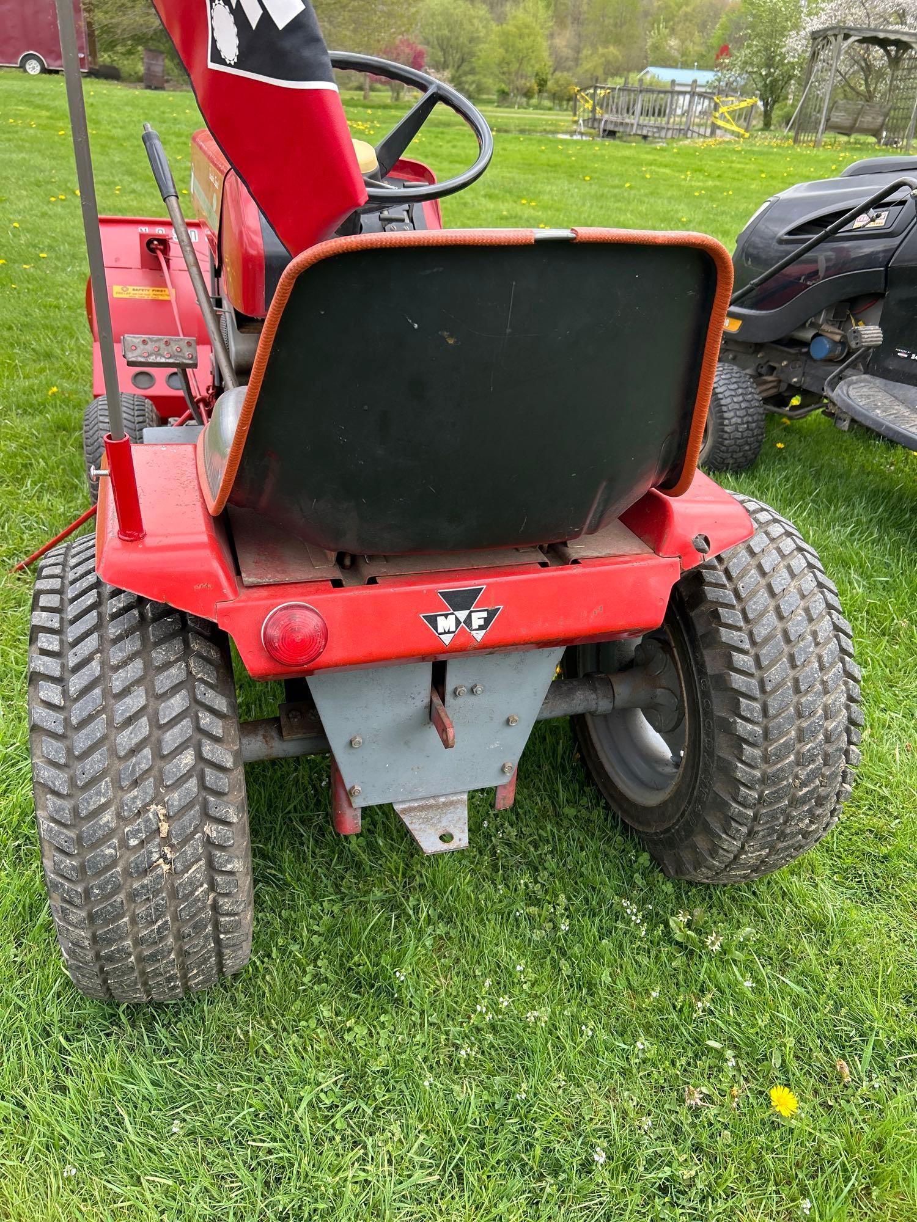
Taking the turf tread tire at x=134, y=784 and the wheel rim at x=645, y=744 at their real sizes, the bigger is the turf tread tire.
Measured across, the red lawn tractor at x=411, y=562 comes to 3.0 feet.
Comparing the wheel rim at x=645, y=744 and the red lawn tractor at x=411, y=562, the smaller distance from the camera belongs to the red lawn tractor.
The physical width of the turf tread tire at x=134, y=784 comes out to 0.8 feet.
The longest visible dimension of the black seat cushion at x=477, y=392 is 1.8 feet.
